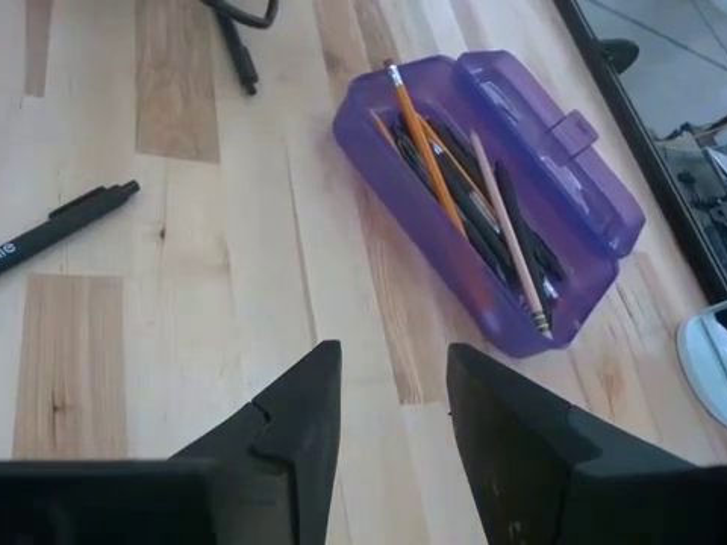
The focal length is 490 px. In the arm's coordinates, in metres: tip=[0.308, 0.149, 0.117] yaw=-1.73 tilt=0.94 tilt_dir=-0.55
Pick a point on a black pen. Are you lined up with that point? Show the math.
Black pen: at (100, 202)
Going straight down, the gripper lands at: (227, 445)
Error right in the picture ≈ -0.076 m
Error up in the picture ≈ 0.105 m
Picture right, in the arm's axes = (cos(yaw), sin(yaw)) = (cos(-1.73), sin(-1.73)) = (-0.159, -0.987)
Picture up, in the arm's axes = (-sin(yaw), cos(yaw)) = (0.987, -0.159)
Move = error right × picture right + error up × picture up = -0.076 × (-0.159, -0.987) + 0.105 × (0.987, -0.159) = (0.116, 0.058) m
Target = tip + move = (0.308, 0.149) + (0.116, 0.058) = (0.424, 0.207) m
Length of the move = √(0.116² + 0.058²) = 0.130 m
Lined up (within 0.02 m)? 0.130 ≥ 0.02, so no
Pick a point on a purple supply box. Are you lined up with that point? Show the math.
Purple supply box: at (582, 212)
Going straight down, the gripper lands at: (227, 445)
Error right in the picture ≈ 0.250 m
Error up in the picture ≈ 0.189 m
Picture right, in the arm's axes = (cos(yaw), sin(yaw)) = (cos(-1.73), sin(-1.73)) = (-0.159, -0.987)
Picture up, in the arm's axes = (-sin(yaw), cos(yaw)) = (0.987, -0.159)
Move = error right × picture right + error up × picture up = 0.250 × (-0.159, -0.987) + 0.189 × (0.987, -0.159) = (0.147, -0.277) m
Target = tip + move = (0.308, 0.149) + (0.147, -0.277) = (0.455, -0.128) m
Length of the move = √(0.147² + (-0.277)²) = 0.314 m
Lined up (within 0.02 m)? 0.314 ≥ 0.02, so no
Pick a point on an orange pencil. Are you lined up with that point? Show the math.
Orange pencil: at (411, 115)
Going straight down, the gripper lands at: (227, 445)
Error right in the picture ≈ 0.092 m
Error up in the picture ≈ 0.219 m
Picture right, in the arm's axes = (cos(yaw), sin(yaw)) = (cos(-1.73), sin(-1.73)) = (-0.159, -0.987)
Picture up, in the arm's axes = (-sin(yaw), cos(yaw)) = (0.987, -0.159)
Move = error right × picture right + error up × picture up = 0.092 × (-0.159, -0.987) + 0.219 × (0.987, -0.159) = (0.202, -0.126) m
Target = tip + move = (0.308, 0.149) + (0.202, -0.126) = (0.510, 0.023) m
Length of the move = √(0.202² + (-0.126)²) = 0.238 m
Lined up (within 0.02 m)? 0.238 ≥ 0.02, so no
